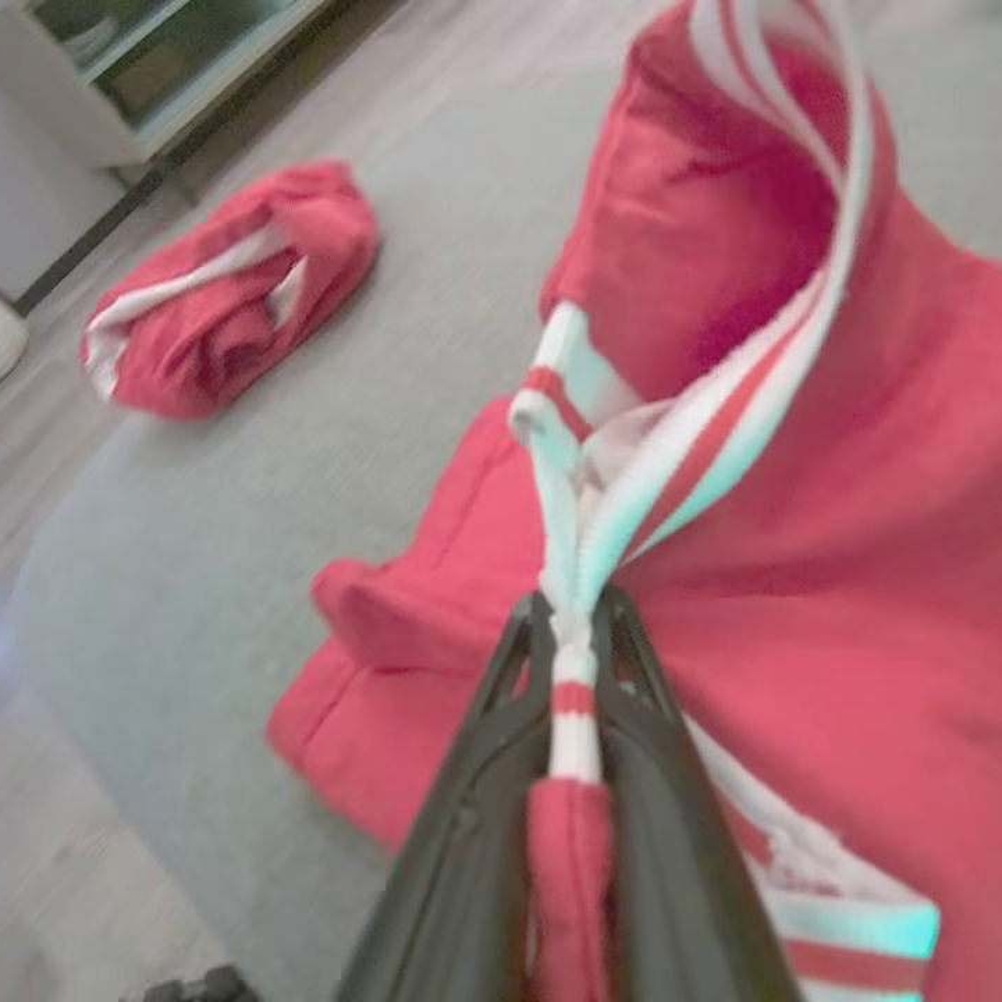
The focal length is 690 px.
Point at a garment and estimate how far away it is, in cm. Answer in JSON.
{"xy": [233, 294], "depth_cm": 33.2}
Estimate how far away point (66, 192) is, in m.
1.782
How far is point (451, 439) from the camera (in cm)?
26.9
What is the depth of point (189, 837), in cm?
25.1
